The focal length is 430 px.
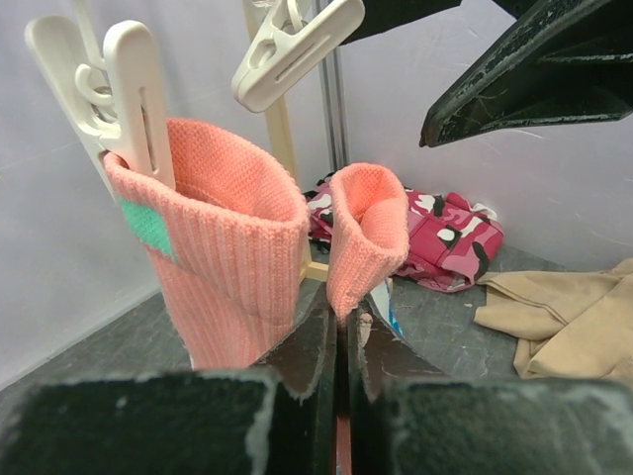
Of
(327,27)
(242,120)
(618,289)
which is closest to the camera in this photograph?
(327,27)

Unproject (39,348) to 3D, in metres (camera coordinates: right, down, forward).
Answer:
(-0.363, 0.146, 0.588)

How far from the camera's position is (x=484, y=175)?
2.174 ft

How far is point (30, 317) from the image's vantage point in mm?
573

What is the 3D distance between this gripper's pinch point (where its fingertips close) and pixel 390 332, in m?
0.05

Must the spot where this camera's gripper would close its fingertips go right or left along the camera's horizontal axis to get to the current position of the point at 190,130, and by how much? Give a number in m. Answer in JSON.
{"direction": "left", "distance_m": 0.047}

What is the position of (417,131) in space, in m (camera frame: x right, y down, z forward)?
(0.174, -0.181, 0.716)

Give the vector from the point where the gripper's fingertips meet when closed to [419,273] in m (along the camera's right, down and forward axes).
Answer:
(0.132, 0.030, 0.427)

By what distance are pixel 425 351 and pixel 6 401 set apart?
0.50 meters

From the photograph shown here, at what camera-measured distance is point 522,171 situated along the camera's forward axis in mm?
611

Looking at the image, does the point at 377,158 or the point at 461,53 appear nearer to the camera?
the point at 461,53

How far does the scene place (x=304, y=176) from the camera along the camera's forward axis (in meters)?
0.84

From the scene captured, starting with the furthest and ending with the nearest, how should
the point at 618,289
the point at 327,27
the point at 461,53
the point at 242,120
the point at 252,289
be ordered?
the point at 242,120
the point at 461,53
the point at 618,289
the point at 327,27
the point at 252,289

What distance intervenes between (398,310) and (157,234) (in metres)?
0.48

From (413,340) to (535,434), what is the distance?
51.4 centimetres

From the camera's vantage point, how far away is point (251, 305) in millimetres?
122

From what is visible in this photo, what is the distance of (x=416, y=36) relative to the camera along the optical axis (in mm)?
633

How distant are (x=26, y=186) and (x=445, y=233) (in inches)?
21.37

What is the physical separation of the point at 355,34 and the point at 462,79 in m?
0.06

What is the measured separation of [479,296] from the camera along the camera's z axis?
1.846ft

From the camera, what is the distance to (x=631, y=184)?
511 millimetres

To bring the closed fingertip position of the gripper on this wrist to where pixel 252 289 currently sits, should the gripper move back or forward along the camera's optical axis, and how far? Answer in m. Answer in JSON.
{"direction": "back", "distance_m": 0.034}

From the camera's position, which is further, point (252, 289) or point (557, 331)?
point (557, 331)

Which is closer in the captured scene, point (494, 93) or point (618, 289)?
point (494, 93)

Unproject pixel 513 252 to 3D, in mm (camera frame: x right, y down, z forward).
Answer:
(301, 23, 626)

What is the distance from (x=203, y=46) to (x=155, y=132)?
565 millimetres

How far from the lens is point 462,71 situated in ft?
1.99
